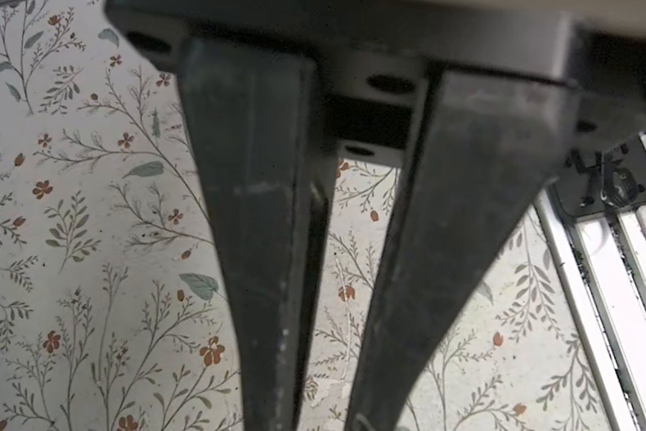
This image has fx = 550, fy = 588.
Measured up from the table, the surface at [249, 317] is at 11.4 inches.
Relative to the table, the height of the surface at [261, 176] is 12.0 inches.
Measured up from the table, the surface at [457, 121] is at 12.1 inches.
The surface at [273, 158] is 12.0 inches above the table.
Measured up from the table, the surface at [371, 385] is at 11.1 inches.
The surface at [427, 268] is 11.6 inches above the table.
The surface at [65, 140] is 0.0 inches above the table.
